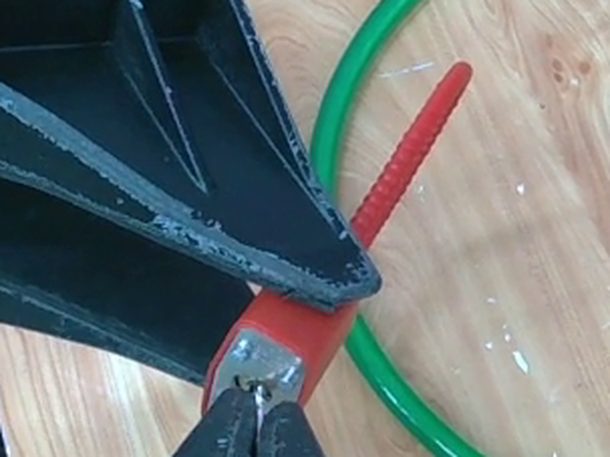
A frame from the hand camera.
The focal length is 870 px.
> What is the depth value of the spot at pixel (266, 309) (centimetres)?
16 centimetres.
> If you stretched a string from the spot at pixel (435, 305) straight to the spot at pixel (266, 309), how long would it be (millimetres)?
193 millimetres.
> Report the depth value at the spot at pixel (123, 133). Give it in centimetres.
17 centimetres.
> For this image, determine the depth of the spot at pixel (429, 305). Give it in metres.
0.34 metres.
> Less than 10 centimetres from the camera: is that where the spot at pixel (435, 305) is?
No.
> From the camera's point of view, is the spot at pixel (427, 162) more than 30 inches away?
No.
